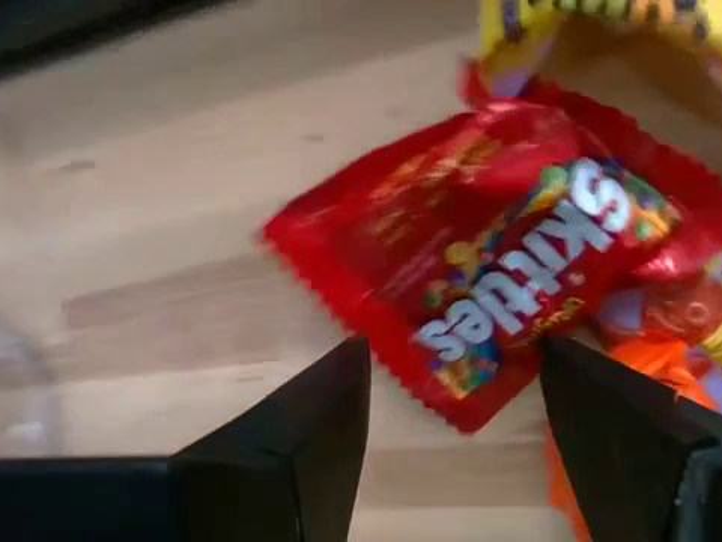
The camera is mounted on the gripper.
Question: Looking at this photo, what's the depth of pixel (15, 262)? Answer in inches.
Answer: 7 in

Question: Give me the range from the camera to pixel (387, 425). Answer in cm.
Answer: 13 cm

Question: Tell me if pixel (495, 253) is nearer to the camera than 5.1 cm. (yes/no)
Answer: no

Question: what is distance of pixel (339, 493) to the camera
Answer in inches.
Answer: 3 in

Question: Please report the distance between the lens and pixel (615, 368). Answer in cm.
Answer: 8 cm

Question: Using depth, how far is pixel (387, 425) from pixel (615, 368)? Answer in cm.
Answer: 7 cm

